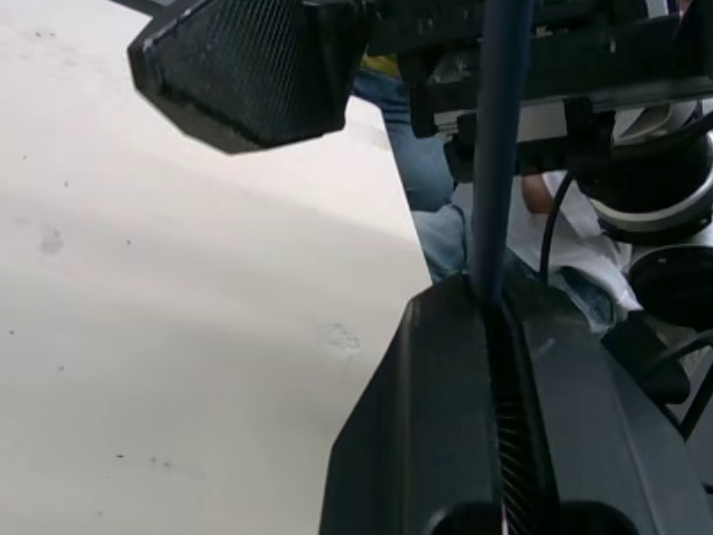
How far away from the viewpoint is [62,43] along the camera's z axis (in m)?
0.513

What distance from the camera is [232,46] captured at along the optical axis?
0.121m

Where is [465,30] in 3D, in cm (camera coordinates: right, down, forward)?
(2.3, -5.2, 14.8)

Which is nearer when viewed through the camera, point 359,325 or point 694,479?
point 694,479

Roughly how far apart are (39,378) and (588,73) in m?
0.211

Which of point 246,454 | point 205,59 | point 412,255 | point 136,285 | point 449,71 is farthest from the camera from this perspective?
point 412,255

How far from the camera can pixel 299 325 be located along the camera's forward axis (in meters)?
0.341

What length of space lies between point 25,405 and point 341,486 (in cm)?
20.9

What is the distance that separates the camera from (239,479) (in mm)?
250

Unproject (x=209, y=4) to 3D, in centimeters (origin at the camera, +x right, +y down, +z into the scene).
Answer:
(-2.5, -4.4, 11.7)

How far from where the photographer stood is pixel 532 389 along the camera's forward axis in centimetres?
6.7

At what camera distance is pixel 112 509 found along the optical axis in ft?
0.730

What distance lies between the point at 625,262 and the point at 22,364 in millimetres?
278

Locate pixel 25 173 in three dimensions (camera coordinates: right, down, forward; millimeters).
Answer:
(-164, -47, 357)

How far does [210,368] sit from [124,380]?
36 mm

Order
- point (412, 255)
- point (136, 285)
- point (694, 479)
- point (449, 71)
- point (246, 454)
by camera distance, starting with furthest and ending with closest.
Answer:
point (412, 255) → point (136, 285) → point (246, 454) → point (449, 71) → point (694, 479)

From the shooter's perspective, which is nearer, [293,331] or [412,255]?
[293,331]

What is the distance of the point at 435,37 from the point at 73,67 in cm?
40.6

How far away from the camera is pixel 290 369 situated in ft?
1.018

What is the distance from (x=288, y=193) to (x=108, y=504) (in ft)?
0.882

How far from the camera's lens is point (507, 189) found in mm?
72

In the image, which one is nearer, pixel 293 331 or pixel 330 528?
pixel 330 528

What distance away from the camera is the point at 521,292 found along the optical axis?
8.0 cm
